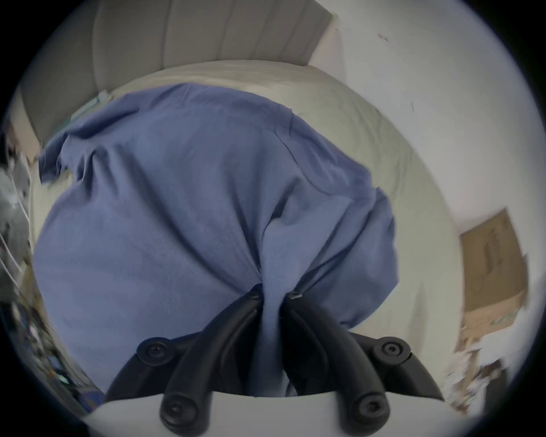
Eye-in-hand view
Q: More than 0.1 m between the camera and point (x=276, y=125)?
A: yes
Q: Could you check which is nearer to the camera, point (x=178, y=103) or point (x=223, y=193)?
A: point (x=223, y=193)
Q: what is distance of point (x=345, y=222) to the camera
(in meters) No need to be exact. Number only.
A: 0.16
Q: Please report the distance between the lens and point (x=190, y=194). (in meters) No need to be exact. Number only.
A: 0.12
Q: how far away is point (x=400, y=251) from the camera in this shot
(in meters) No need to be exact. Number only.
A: 0.20
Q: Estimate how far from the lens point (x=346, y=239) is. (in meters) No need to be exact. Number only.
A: 0.15
